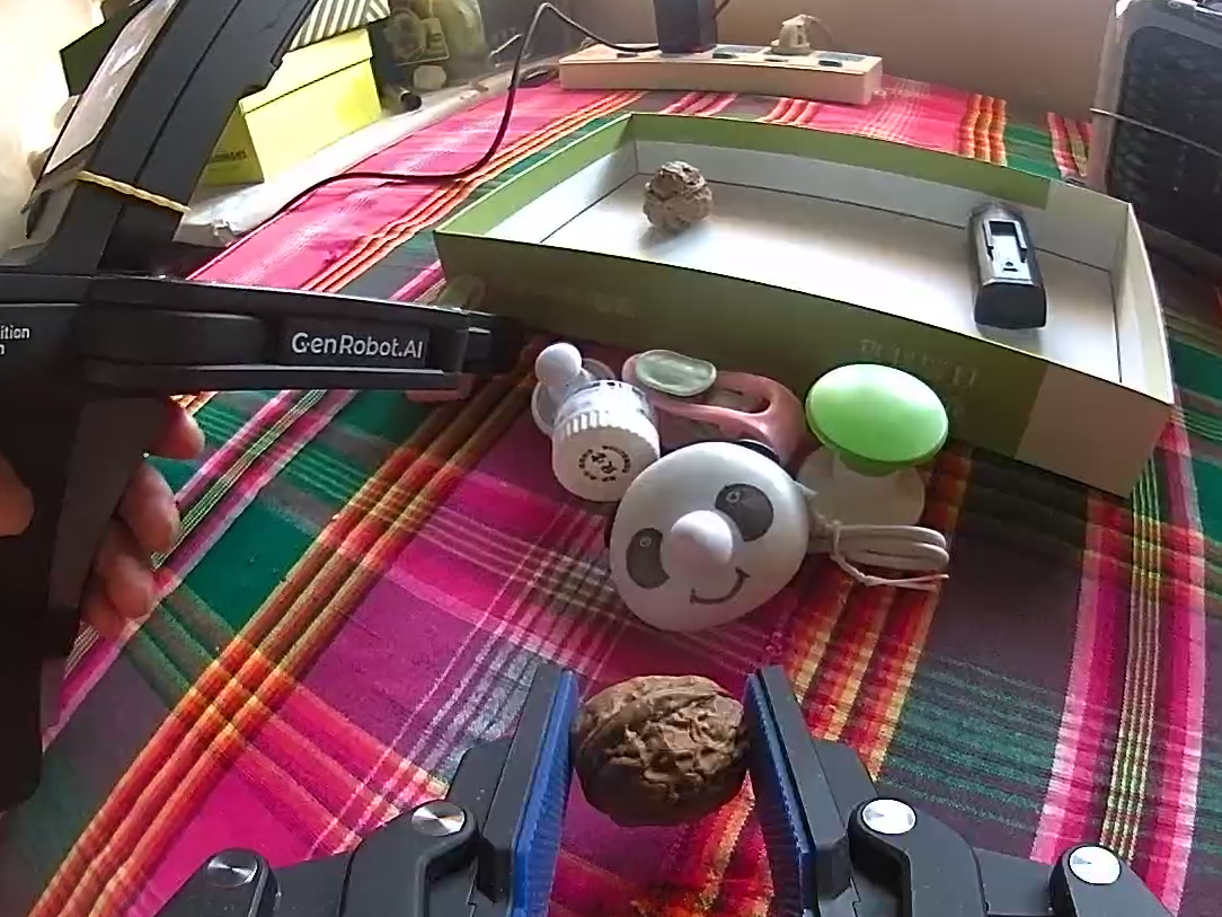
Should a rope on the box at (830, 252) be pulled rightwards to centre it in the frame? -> No
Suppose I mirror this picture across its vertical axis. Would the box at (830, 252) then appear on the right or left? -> Left
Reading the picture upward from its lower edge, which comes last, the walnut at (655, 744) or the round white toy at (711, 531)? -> The round white toy
